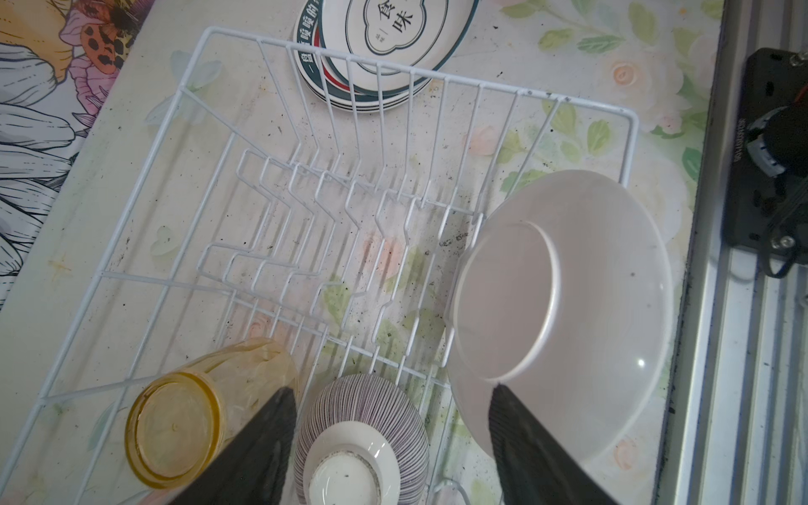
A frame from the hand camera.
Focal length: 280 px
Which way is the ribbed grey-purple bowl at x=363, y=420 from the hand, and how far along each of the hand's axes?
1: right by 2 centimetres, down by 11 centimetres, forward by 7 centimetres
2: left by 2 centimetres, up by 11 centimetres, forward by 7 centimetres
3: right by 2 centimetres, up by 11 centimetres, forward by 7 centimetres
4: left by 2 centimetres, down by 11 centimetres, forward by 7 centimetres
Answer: 4: left by 2 centimetres, down by 11 centimetres, forward by 7 centimetres
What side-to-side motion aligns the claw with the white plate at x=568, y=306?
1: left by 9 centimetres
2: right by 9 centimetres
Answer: 2: right by 9 centimetres
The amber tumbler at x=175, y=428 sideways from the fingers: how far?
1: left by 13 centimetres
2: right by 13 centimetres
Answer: 1: left by 13 centimetres
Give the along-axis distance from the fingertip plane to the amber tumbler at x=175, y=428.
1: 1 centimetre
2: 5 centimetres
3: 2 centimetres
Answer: 2: 5 centimetres
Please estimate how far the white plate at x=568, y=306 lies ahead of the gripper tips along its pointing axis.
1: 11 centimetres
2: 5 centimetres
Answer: 2: 5 centimetres
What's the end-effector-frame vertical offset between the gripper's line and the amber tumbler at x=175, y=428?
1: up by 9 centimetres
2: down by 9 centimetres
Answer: 2: down by 9 centimetres
